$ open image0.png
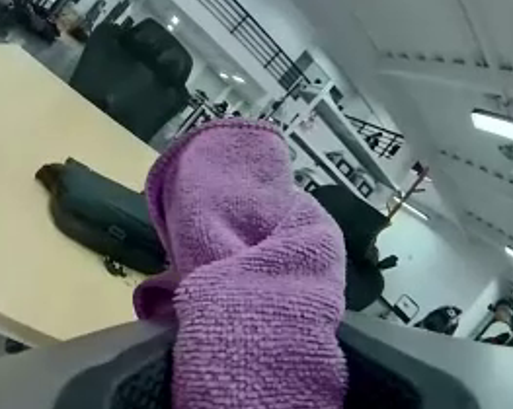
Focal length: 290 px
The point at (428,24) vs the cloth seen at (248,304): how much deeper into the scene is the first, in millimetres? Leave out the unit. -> 1979
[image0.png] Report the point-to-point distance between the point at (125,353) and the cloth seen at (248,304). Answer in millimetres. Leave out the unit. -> 37
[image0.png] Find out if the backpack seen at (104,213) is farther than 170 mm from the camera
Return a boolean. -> True
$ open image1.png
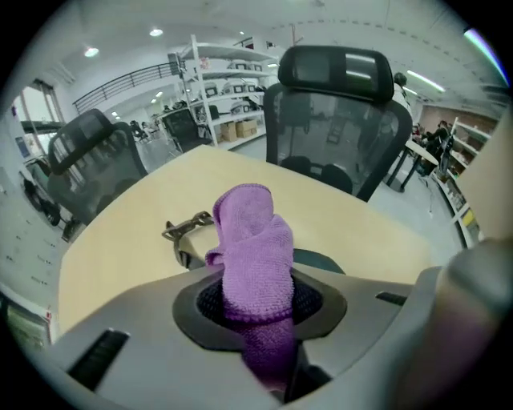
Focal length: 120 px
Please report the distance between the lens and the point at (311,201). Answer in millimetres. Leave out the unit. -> 275
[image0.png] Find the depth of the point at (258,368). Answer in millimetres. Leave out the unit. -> 75
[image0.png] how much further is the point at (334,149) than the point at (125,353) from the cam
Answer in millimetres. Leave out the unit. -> 3051
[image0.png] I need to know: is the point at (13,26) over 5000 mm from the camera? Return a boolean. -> False
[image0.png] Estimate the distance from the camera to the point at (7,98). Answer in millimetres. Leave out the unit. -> 550
